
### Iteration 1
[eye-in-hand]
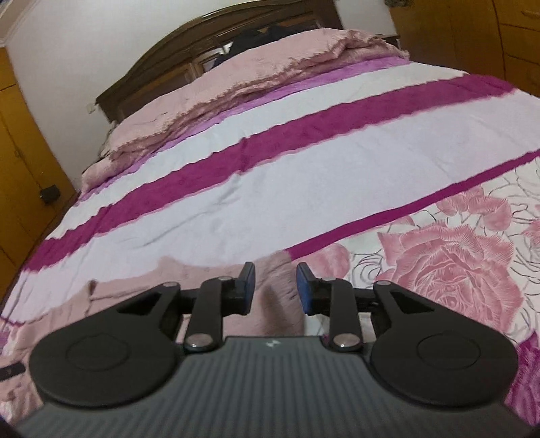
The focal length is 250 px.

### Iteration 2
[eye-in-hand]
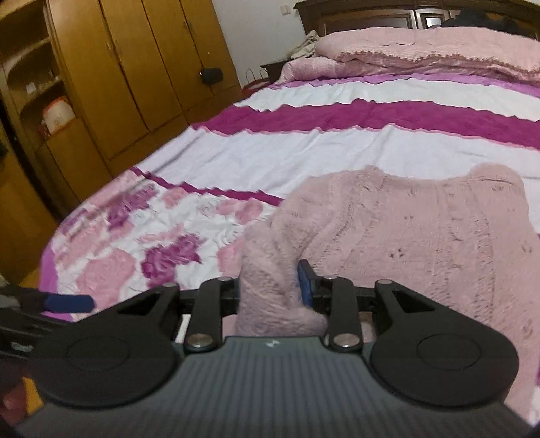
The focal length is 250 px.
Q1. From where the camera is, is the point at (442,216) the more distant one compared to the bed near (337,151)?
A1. No.

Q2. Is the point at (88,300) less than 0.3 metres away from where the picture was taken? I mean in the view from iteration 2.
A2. Yes.

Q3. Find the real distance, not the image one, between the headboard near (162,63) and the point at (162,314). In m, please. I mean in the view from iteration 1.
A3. 2.119 metres.

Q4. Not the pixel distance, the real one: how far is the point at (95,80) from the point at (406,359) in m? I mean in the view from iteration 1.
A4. 2.553 metres.

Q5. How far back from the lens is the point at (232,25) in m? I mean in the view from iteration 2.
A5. 2.059 metres.

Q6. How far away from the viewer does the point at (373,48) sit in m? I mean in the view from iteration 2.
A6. 0.779 metres.

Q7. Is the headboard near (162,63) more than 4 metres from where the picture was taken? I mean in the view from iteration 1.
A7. No.

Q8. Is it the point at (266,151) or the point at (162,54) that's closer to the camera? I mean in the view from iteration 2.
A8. The point at (266,151).

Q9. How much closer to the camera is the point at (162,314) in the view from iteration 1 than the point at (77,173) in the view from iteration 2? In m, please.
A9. 1.351 metres.

